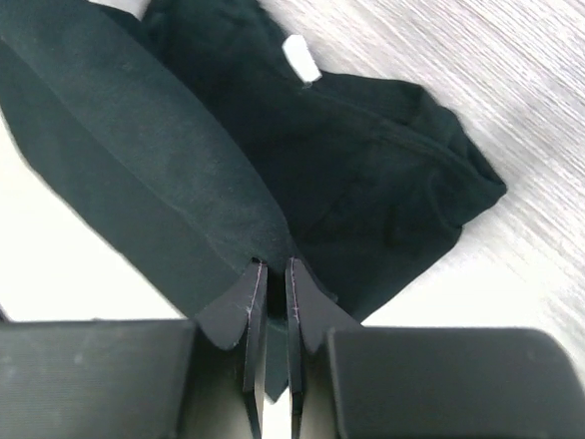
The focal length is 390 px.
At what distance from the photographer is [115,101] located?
0.579ft

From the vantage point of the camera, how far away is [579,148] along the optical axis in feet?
0.777

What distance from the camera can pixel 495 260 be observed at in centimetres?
25.4

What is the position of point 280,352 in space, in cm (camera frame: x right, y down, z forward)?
(-0.9, 9.8, 28.8)

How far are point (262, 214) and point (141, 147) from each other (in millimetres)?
67

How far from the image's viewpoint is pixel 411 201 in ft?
0.833

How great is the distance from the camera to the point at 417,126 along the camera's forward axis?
0.247 m

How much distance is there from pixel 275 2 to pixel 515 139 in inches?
7.53

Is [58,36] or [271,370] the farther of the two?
[271,370]

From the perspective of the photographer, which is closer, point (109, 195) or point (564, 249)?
point (564, 249)

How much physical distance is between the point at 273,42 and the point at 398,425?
0.278m

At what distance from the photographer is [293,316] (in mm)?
94

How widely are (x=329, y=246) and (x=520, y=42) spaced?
0.573ft

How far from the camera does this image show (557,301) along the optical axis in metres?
0.245

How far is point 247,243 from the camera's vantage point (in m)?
0.146

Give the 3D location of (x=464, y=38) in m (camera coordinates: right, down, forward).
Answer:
(0.110, -0.116, 0.251)

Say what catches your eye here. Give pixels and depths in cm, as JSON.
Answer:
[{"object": "small white tag", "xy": [300, 60], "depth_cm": 26.2}]

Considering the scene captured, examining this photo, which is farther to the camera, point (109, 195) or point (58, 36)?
point (109, 195)
